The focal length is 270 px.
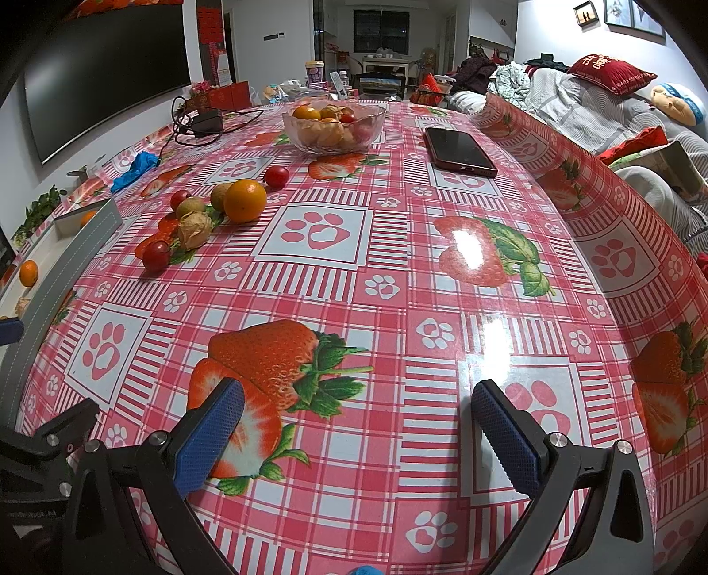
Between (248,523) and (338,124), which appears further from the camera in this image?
(338,124)

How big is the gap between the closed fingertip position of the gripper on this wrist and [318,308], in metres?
0.041

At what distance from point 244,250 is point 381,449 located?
0.147 m

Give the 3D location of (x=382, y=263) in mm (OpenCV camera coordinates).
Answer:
(15, -23, 162)

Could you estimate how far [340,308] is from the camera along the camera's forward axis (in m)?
0.140

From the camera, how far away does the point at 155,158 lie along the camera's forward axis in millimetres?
338

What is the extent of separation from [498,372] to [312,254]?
0.126 meters

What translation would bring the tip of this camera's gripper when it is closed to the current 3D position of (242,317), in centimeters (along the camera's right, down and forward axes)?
(-6.2, -2.9, 0.7)

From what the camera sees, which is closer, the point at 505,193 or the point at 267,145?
the point at 505,193

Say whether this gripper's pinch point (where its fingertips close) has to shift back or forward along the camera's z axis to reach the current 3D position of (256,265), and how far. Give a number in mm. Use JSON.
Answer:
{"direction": "forward", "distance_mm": 31}

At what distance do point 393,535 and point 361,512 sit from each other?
1.6cm

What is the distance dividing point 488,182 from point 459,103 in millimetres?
2138

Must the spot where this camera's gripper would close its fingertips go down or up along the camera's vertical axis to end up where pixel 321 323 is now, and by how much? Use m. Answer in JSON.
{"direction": "up", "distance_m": 0.026}

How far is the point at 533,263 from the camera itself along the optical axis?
0.541ft

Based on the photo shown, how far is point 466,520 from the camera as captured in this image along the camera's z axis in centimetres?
7.4

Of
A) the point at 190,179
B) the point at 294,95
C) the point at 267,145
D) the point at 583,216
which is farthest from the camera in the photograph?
the point at 294,95

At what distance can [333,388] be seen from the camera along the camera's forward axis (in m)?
0.113

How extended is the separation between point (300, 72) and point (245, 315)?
4.747 metres

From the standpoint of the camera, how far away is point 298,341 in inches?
5.02

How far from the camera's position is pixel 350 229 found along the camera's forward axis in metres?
0.184

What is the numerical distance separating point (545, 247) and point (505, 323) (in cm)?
9.9

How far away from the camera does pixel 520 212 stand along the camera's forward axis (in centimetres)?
20.9

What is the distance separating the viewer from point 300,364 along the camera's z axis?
0.394 ft

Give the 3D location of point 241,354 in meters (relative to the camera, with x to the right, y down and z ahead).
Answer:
(-0.056, 0.025, 0.122)

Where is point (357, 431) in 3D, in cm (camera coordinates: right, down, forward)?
(0.0, 5.2, 10.1)

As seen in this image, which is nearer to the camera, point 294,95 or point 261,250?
point 261,250

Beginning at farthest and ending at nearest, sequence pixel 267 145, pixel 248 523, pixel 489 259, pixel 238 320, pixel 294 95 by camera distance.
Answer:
pixel 294 95 > pixel 267 145 > pixel 489 259 > pixel 238 320 > pixel 248 523
